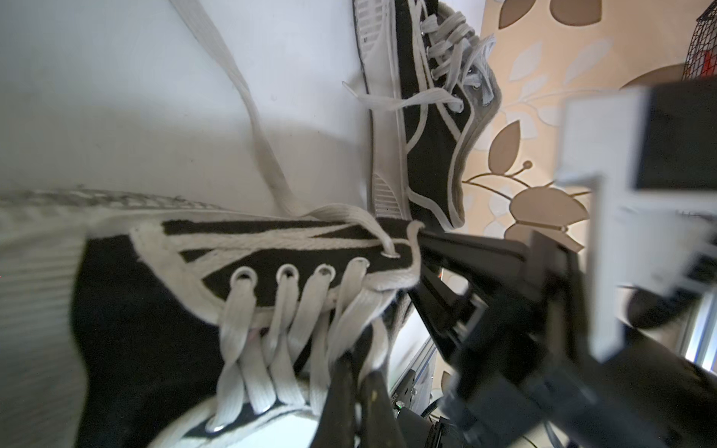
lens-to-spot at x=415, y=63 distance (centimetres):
17.4
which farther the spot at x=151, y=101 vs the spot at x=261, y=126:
spot at x=261, y=126
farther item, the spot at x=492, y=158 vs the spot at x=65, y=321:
spot at x=492, y=158
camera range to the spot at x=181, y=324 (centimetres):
8.3
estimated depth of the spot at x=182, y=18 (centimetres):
9.5
